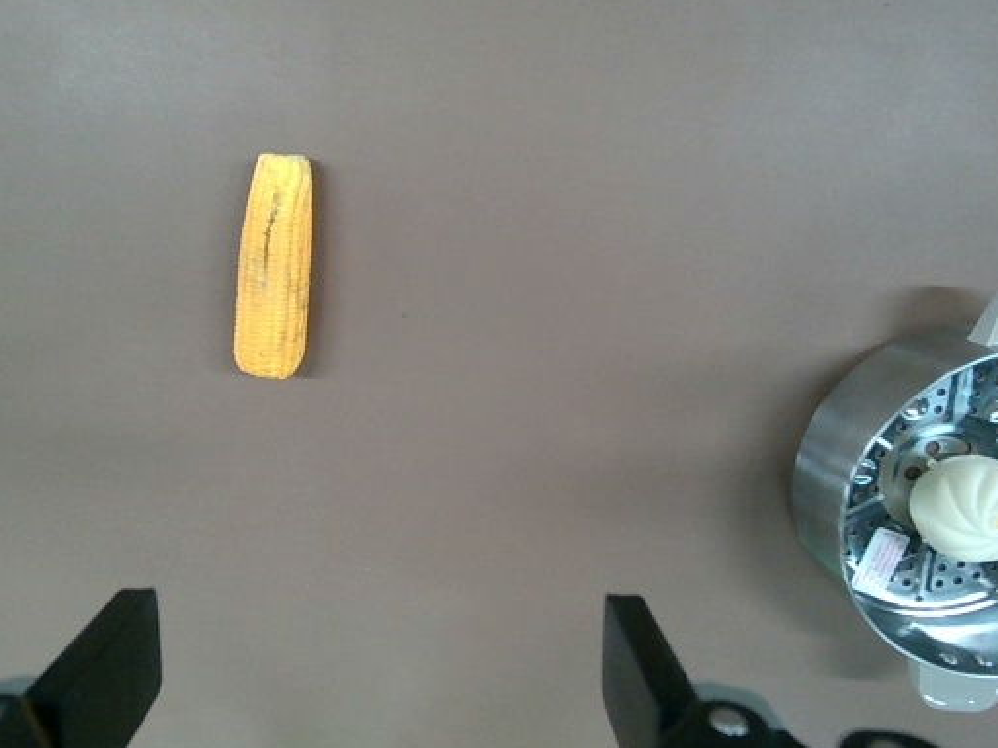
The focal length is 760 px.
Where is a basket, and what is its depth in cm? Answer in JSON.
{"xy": [842, 477], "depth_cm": 50.2}
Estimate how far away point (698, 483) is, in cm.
58.3
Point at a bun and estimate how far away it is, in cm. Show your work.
Location: (971, 506)
Edge pixels: (971, 456), (971, 563)
Apparent size = 563 − 456 = 107 px
Physical size ≈ 7.6 cm
Depth = focal length × physical size / apparent size = 760 × 7.6 / 107 = 54.0 cm
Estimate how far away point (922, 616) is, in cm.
57.1
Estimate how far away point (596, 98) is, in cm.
52.6
